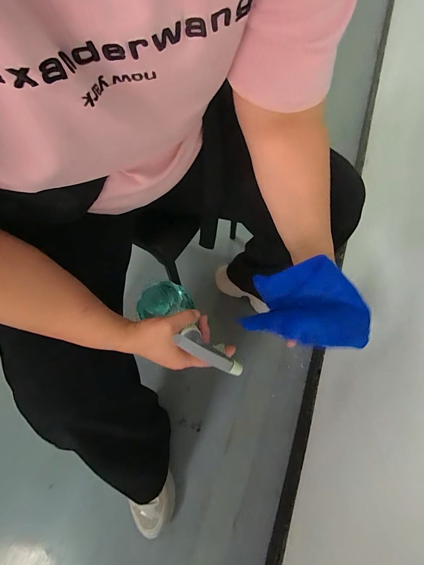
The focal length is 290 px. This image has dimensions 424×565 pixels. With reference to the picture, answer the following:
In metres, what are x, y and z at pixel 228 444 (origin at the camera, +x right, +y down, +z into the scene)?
(0.044, 0.423, 0.743)

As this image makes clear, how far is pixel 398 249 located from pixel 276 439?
553 millimetres

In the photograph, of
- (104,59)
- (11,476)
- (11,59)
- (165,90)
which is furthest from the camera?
(11,476)

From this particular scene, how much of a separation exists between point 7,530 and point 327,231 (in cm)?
88.4

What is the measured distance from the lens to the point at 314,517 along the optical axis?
60.5 cm

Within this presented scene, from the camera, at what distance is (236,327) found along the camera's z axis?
2.864 feet

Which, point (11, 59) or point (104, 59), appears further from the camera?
point (104, 59)

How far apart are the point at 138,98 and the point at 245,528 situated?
0.84 m

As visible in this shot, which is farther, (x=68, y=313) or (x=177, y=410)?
(x=177, y=410)

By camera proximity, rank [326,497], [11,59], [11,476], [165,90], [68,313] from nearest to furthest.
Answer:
[11,59] < [165,90] < [68,313] < [326,497] < [11,476]

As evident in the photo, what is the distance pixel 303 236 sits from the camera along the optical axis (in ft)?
1.32

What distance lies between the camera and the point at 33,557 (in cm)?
63.9

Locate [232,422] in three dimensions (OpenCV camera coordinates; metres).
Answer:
(0.056, 0.377, 0.769)

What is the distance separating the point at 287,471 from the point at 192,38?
0.84m

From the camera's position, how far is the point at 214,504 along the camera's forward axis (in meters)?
0.67

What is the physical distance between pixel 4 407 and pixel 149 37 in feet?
2.81

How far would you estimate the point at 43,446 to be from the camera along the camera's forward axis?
74.5cm

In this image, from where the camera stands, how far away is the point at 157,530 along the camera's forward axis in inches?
24.27

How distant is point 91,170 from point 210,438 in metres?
0.70

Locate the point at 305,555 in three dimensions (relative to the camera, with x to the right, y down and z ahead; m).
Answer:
(0.192, 0.561, 0.587)

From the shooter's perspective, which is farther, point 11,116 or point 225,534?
point 225,534

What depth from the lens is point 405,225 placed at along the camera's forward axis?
530 mm

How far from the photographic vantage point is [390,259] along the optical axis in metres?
0.54
